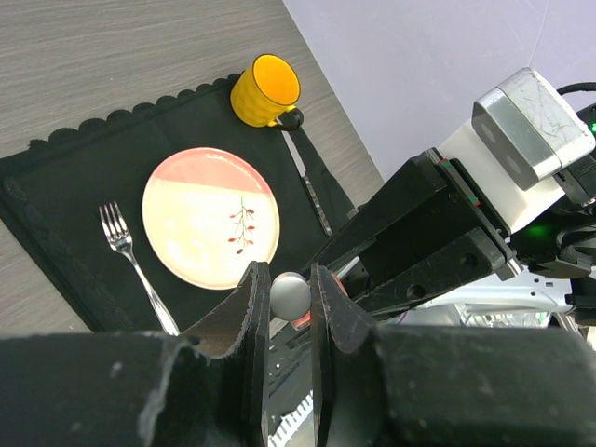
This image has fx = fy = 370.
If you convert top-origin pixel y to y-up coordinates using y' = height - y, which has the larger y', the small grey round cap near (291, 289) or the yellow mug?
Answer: The yellow mug.
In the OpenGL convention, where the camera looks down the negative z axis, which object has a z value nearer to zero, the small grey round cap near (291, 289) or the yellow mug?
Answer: The small grey round cap.
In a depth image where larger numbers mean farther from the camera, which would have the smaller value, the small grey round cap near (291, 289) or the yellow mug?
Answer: The small grey round cap.
